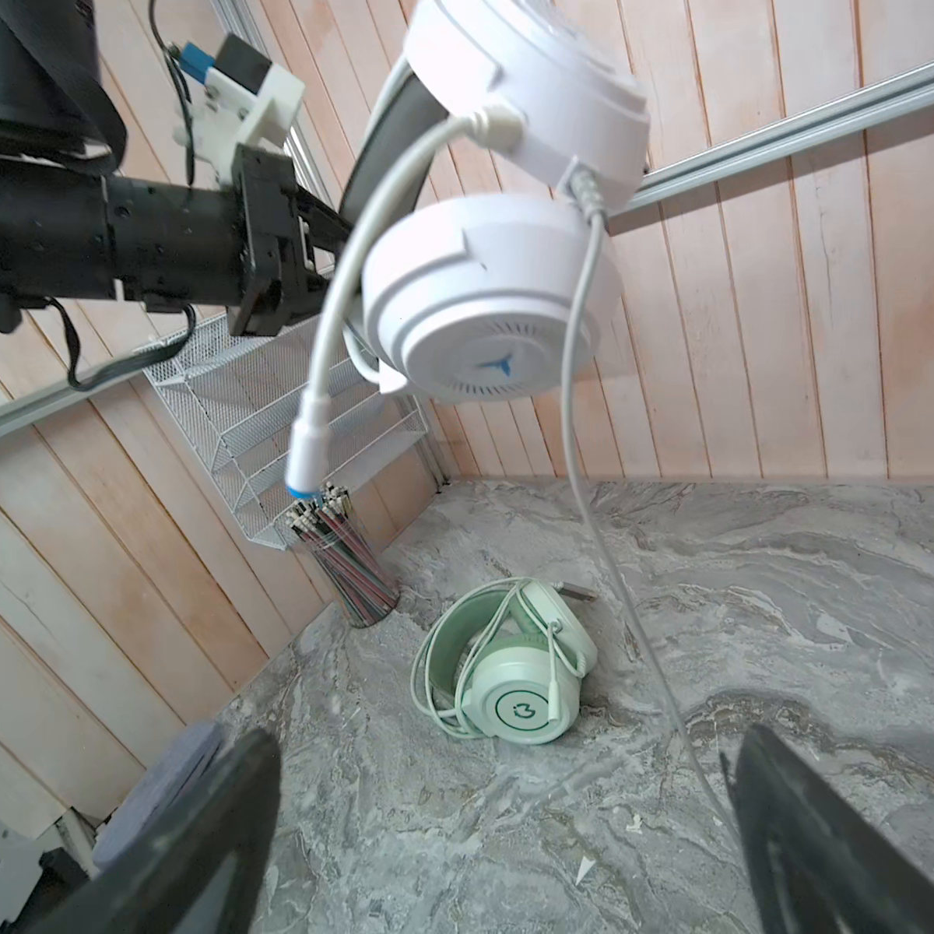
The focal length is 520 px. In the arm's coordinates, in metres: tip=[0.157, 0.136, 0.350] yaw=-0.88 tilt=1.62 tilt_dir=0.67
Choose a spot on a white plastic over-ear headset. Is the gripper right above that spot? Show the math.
White plastic over-ear headset: pixel (487, 324)
Where the gripper would land: below the image
Error right in the image ≈ 0.016 m
Error up in the image ≈ 0.107 m
Image right, in the arm's axes = (cos(yaw), sin(yaw)) = (cos(-0.88), sin(-0.88)) = (0.637, -0.771)
Image up, in the arm's axes = (-sin(yaw), cos(yaw)) = (0.771, 0.637)
Move = error right * image right + error up * image up = 0.016 * (0.637, -0.771) + 0.107 * (0.771, 0.637) = (0.093, 0.056) m
Target = tip + move = (0.157, 0.136) + (0.093, 0.056) = (0.250, 0.192) m
Length of the move = sqrt(0.093^2 + 0.056^2) = 0.109 m
Lined up (within 0.02 m)? 0.109 >= 0.02, so no
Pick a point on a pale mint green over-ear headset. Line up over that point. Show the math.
Pale mint green over-ear headset: pixel (518, 710)
Where the gripper would land: below the image
Error right in the image ≈ -0.094 m
Error up in the image ≈ 0.277 m
Image right, in the arm's axes = (cos(yaw), sin(yaw)) = (cos(-0.88), sin(-0.88)) = (0.637, -0.771)
Image up, in the arm's axes = (-sin(yaw), cos(yaw)) = (0.771, 0.637)
Move = error right * image right + error up * image up = -0.094 * (0.637, -0.771) + 0.277 * (0.771, 0.637) = (0.154, 0.249) m
Target = tip + move = (0.157, 0.136) + (0.154, 0.249) = (0.311, 0.385) m
Length of the move = sqrt(0.154^2 + 0.249^2) = 0.293 m
Lined up already (within 0.02 m)? 0.293 >= 0.02, so no
